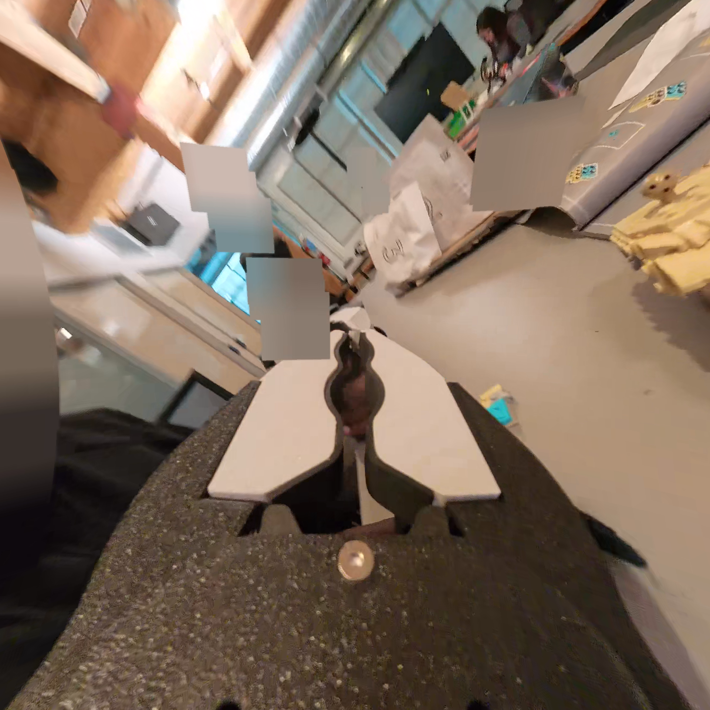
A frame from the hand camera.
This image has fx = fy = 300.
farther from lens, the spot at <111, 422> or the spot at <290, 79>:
spot at <290, 79>
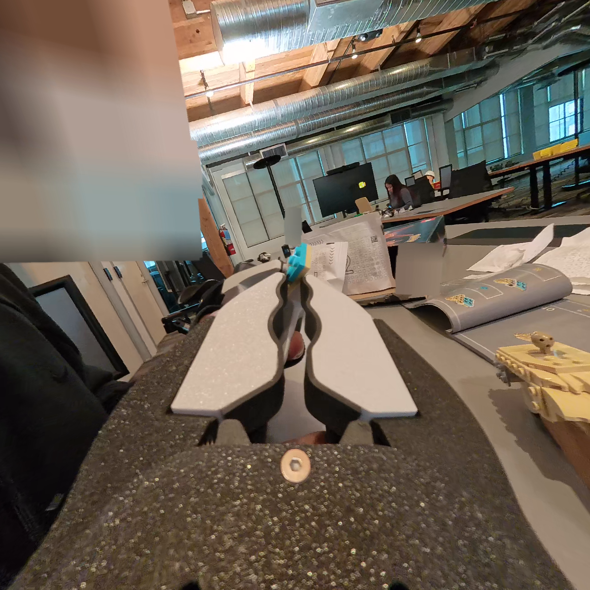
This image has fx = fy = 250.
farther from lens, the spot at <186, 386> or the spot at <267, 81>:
spot at <267, 81>
